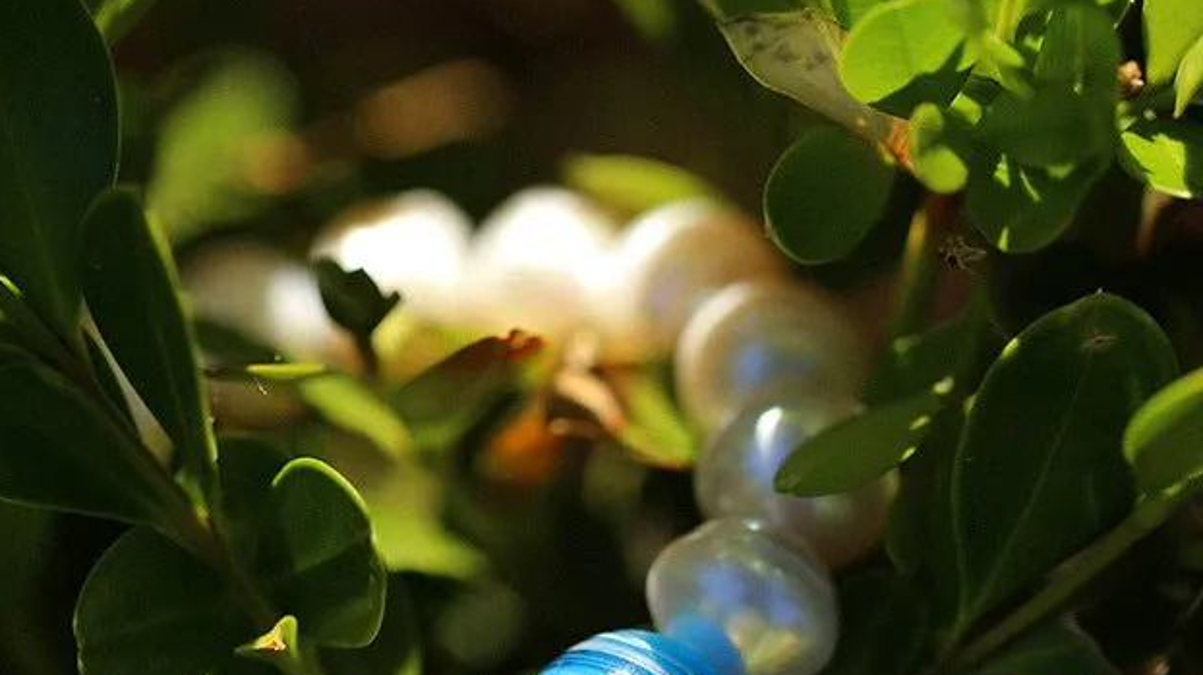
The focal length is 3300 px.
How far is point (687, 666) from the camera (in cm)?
16.1
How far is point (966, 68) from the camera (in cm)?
14.8
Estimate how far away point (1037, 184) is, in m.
0.151
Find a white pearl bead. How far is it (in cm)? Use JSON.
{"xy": [759, 496], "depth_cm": 17.1}
